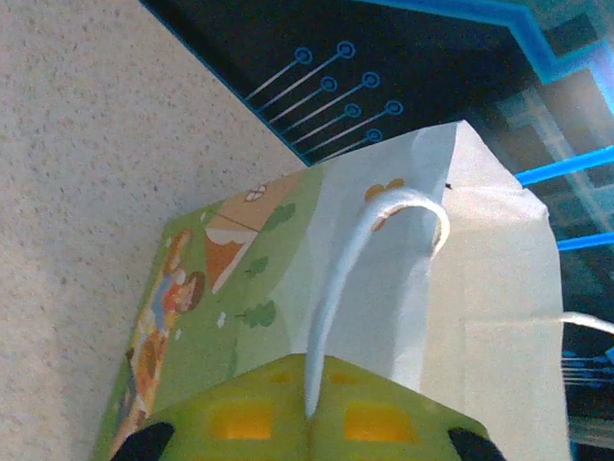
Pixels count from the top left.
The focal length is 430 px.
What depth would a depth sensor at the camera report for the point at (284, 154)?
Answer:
47.7 centimeters
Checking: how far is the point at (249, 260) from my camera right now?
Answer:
24.1 centimeters
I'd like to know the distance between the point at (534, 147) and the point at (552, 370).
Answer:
25.4 centimeters
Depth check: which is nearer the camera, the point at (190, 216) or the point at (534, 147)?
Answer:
the point at (190, 216)
